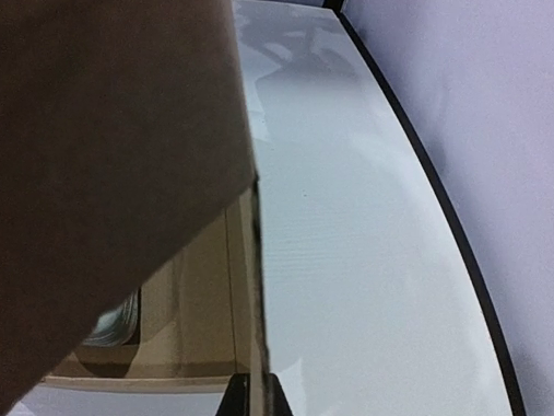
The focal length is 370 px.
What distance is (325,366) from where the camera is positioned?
10.48 inches

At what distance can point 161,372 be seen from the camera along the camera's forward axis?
237mm

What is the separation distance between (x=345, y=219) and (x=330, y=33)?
1.178 ft

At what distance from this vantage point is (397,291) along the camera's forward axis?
0.316m

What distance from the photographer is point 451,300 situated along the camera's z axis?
323 millimetres

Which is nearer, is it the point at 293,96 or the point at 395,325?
the point at 395,325

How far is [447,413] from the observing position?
26.0cm

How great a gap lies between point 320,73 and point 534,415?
18.85 inches

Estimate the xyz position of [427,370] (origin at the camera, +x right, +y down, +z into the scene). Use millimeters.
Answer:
(128, 136, 279)

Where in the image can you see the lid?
(57, 153)

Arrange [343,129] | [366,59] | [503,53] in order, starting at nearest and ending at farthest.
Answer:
[503,53] → [343,129] → [366,59]

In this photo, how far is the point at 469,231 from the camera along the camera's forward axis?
1.279 feet

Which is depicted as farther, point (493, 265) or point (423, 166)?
point (423, 166)

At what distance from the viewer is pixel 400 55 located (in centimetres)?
50.2

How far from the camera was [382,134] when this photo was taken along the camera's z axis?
434 millimetres

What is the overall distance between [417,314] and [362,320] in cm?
5.6

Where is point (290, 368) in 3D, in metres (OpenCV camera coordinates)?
(0.011, 0.118, 0.260)

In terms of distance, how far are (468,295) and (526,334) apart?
7.7 cm
